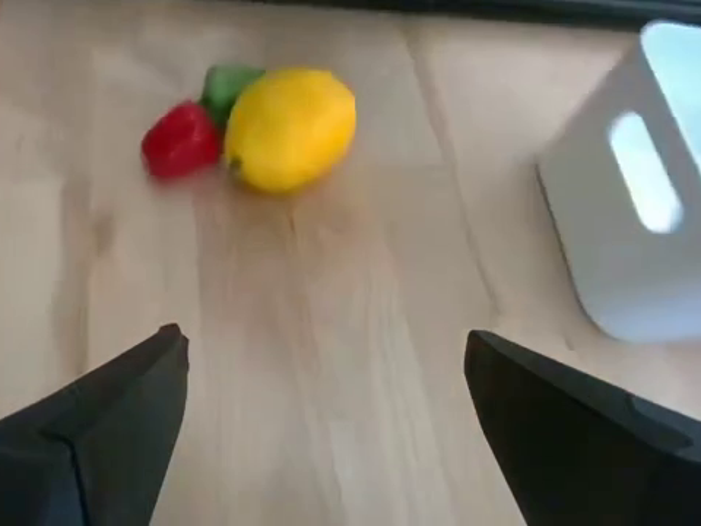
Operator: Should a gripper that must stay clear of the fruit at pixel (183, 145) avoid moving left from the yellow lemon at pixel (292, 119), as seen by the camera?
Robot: yes
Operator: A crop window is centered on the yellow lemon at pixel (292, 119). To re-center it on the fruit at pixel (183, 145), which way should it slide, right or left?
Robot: left
